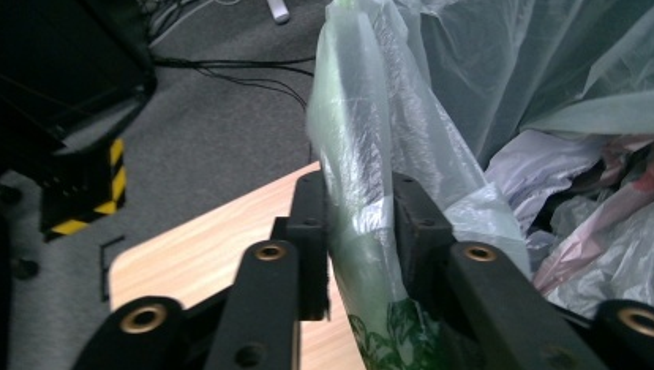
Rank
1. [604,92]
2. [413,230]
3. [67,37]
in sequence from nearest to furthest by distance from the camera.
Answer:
[413,230], [604,92], [67,37]

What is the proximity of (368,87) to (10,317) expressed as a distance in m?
1.610

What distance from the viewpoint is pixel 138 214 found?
1234mm

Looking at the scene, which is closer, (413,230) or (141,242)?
(413,230)

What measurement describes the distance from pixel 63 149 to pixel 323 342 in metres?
1.422

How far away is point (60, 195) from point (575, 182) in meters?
1.636

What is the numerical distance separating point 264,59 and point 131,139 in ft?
2.110

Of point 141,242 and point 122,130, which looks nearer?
point 141,242

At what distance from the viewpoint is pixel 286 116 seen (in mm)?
1287

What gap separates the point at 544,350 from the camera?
49 mm

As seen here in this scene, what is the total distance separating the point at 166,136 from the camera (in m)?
1.364

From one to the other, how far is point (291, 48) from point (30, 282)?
1.318m

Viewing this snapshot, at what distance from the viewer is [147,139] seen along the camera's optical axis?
1.375 meters

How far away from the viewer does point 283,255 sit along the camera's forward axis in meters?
0.072

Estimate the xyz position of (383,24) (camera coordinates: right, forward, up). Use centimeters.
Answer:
(2.1, 12.8, 6.0)

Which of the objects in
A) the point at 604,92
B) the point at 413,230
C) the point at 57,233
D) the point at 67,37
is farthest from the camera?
the point at 57,233

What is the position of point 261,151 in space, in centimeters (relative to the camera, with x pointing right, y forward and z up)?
(-23.9, 124.3, 12.4)

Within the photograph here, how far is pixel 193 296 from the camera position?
0.391 metres

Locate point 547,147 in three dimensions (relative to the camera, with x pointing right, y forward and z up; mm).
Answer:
(148, 229, 25)

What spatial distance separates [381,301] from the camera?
0.082m

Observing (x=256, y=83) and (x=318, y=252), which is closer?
(x=318, y=252)

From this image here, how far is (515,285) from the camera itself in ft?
0.205

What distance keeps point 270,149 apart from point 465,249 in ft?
3.920
